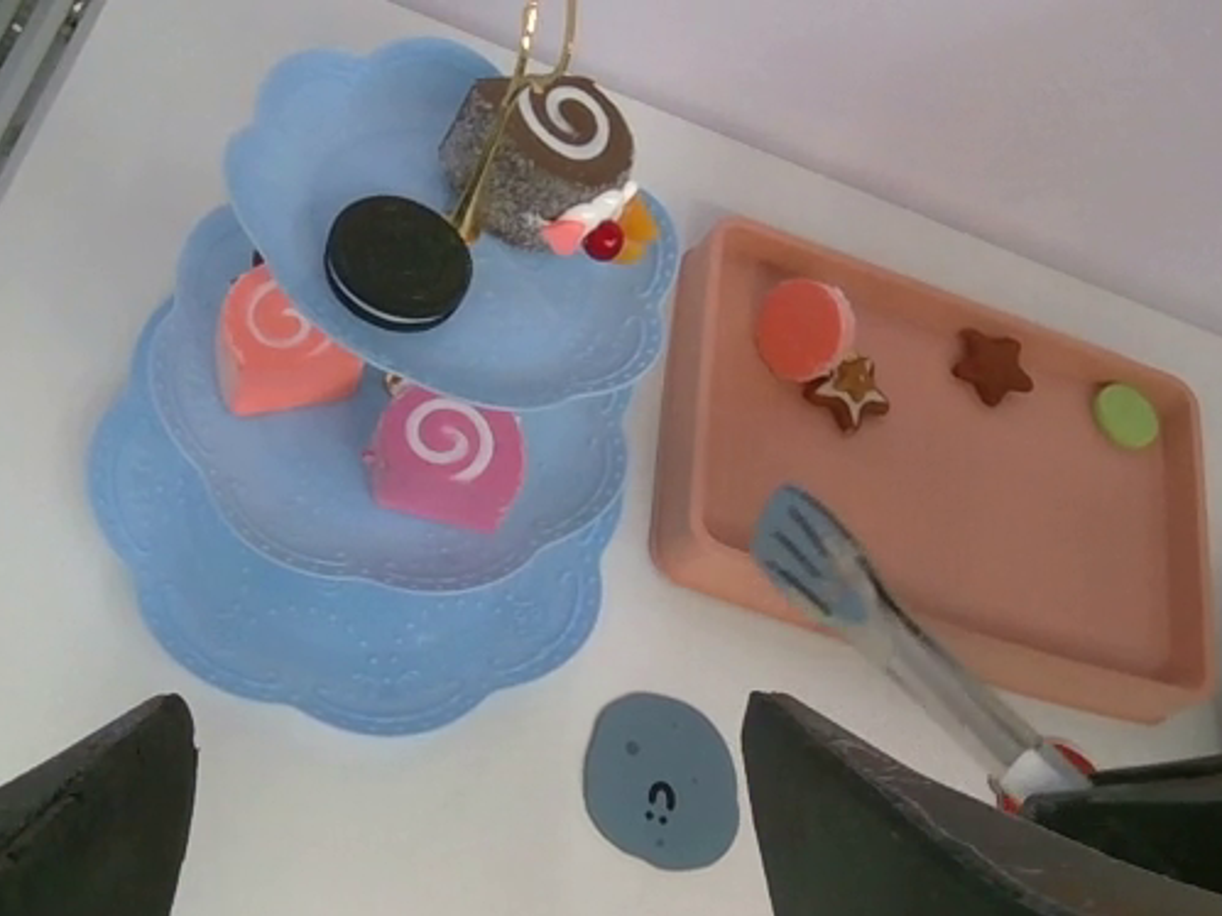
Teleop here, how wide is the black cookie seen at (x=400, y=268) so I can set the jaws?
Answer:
Around 0.045 m, I'd say.
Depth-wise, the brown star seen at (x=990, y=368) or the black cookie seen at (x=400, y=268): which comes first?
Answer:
The black cookie, by the look of it.
